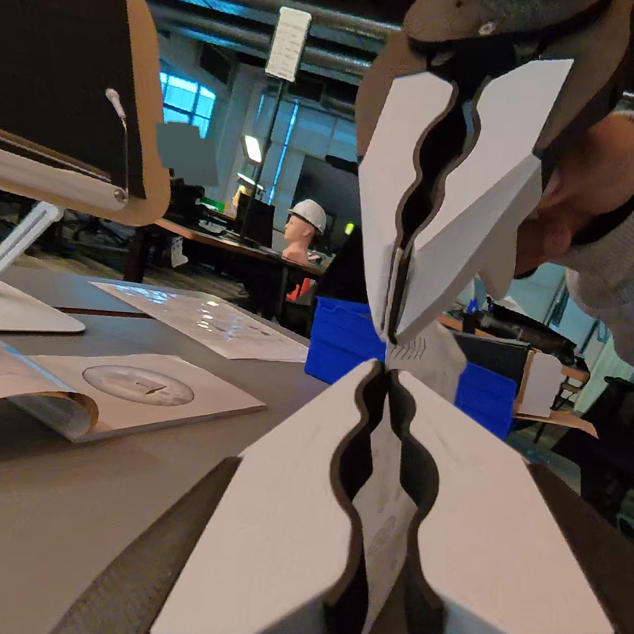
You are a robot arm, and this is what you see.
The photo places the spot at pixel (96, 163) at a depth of 20 inches.
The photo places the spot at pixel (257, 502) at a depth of 3 inches.
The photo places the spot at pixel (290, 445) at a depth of 4 inches.
